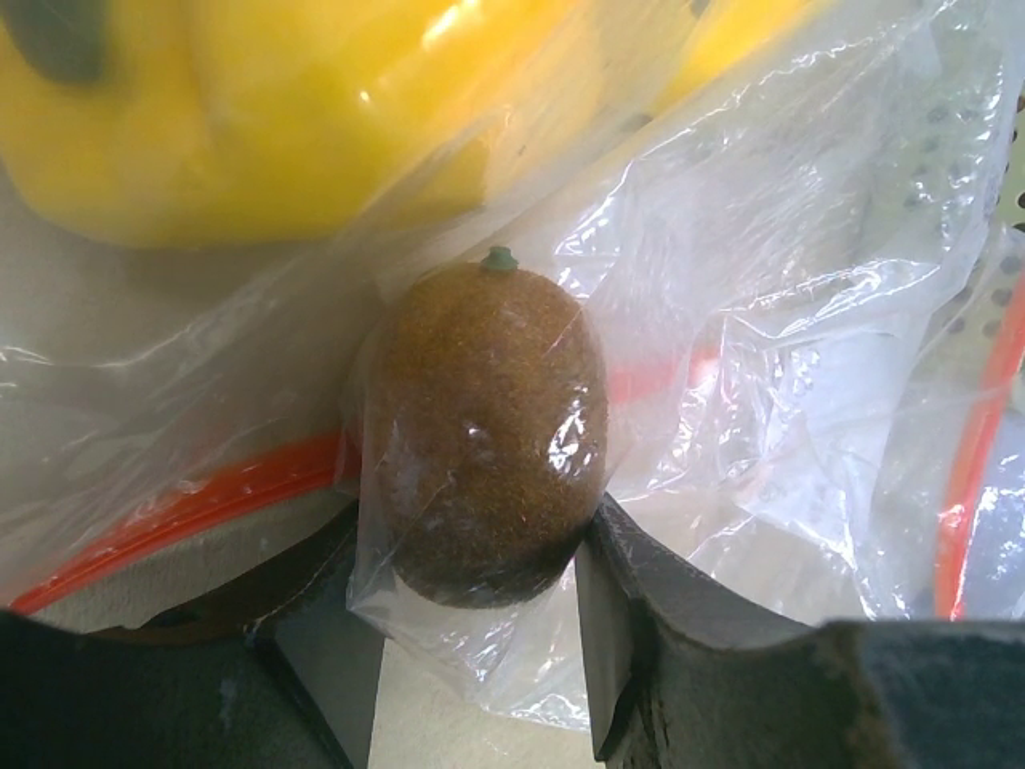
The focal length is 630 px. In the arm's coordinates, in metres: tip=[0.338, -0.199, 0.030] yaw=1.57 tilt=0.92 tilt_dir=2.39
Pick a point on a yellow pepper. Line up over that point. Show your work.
Yellow pepper: at (212, 120)
Going straight down, the gripper lands at: (443, 476)
Offset right in the image ≈ -0.067 m
Offset up in the image ≈ 0.068 m
Image right, in the arm's axes = (cos(yaw), sin(yaw)) = (cos(1.57), sin(1.57)) = (0.001, 1.000)
Image up, in the arm's axes = (-sin(yaw), cos(yaw)) = (-1.000, 0.001)
Move = offset right × image right + offset up × image up = -0.067 × (0.001, 1.000) + 0.068 × (-1.000, 0.001) = (-0.068, -0.067) m
Target = tip + move = (0.338, -0.199) + (-0.068, -0.067) = (0.270, -0.266) m
Length of the move = √((-0.068)² + (-0.067)²) = 0.095 m
Lined up to begin with (within 0.02 m)? 0.095 ≥ 0.02, so no
